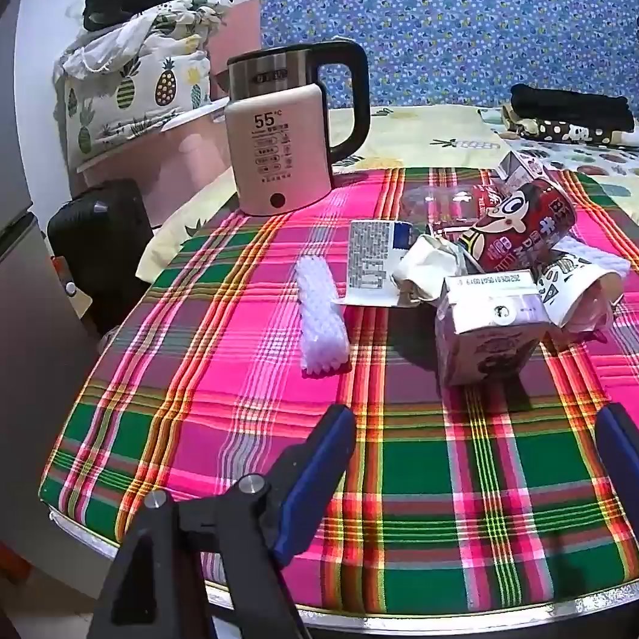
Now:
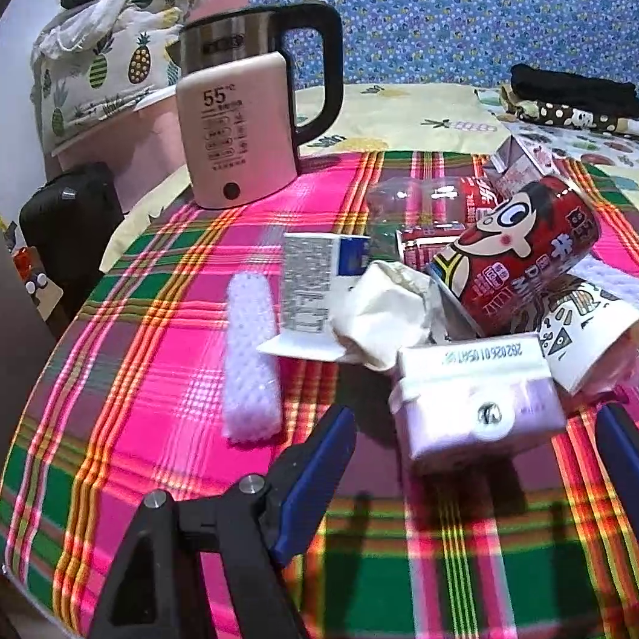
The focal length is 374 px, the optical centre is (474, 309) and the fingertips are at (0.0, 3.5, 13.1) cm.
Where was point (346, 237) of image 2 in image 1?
[398, 222]
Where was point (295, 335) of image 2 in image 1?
[360, 291]
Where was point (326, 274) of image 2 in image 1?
[384, 247]
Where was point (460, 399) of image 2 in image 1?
[482, 302]
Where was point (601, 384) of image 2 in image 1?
[583, 325]
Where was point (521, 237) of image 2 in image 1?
[518, 219]
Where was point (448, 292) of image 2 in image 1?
[470, 257]
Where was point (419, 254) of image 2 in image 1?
[446, 238]
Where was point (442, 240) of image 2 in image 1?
[462, 228]
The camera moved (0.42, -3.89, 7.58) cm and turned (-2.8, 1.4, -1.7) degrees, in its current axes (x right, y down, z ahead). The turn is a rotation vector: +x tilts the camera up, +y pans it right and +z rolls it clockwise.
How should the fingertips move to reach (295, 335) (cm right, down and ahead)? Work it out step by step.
In image 1: (360, 291)
Lens distortion: significant, but it mostly cancels in the depth
Without the rotation = (360, 291) rotated by (2.8, -1.4, 1.7) degrees = (350, 269)
Shift in y = 269 − 335 = -66 px
Pixels from centre = 269 − 309 = -40 px
Depth = (focal length × move down − pixels from centre × move ahead) ÷ shift = (374 × (-3.89) − (-40) × 7.58) ÷ (-66) = (-1454.86 − (-303.2)) ÷ (-66) = -1151.66 ÷ (-66) = 17.4 cm
Right of the camera ≈ -9.1 cm
Down from the camera ≈ 1.3 cm
Offset = (right, down, depth) − fingertips = (-9.1, 1.3, 17.4) − (0.0, 3.5, 13.1) = (-9.1, -2.2, 4.3) cm
Would the fingertips close on that exact spot? no
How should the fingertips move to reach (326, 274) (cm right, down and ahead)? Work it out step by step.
In image 1: (384, 247)
Lens distortion: too large to triangulate
Estimated depth ≈ 16.3 cm
Right of the camera ≈ -6.9 cm
Down from the camera ≈ -1.6 cm
Offset = (right, down, depth) − fingertips = (-6.9, -1.6, 16.3) − (0.0, 3.5, 13.1) = (-6.9, -5.1, 3.2) cm
Would the fingertips close on that exact spot? no
